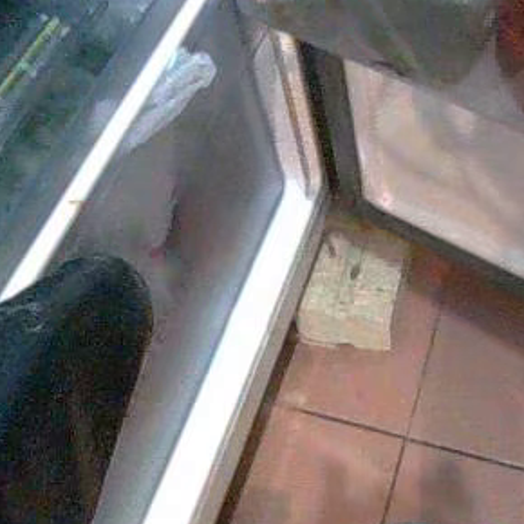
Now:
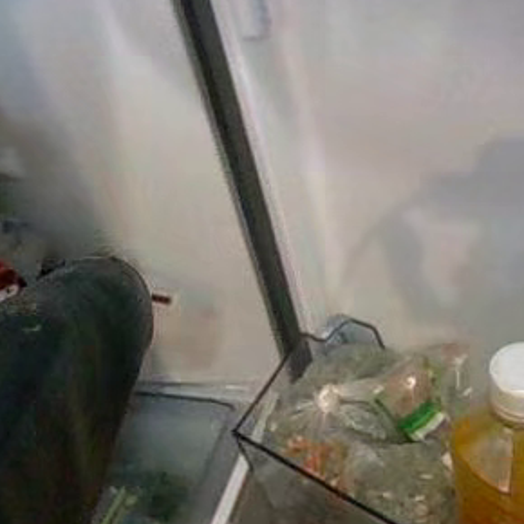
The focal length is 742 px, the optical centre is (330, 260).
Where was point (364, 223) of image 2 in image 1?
out of view
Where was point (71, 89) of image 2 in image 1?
out of view
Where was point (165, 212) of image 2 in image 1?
out of view
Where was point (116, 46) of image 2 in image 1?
out of view
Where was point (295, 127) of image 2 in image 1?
out of view
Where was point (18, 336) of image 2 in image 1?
on the gripper
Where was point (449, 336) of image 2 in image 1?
out of view
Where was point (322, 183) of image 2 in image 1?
out of view
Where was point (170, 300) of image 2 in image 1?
out of view
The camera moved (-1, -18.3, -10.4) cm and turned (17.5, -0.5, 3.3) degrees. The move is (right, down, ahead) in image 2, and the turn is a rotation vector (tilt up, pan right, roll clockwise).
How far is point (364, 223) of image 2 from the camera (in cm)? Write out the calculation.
Match in image 1: out of view, so can't triangulate
Depth ~ 45.6 cm
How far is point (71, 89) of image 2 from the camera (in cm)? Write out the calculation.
Match in image 1: out of view, so can't triangulate
Depth ~ 46.3 cm
